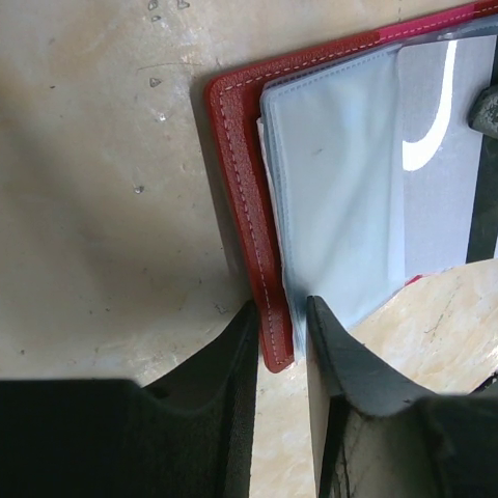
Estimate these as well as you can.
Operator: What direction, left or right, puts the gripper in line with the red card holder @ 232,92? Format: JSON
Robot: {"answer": "left"}
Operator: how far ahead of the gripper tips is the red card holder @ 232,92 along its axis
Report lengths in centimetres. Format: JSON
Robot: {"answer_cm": 2.1}
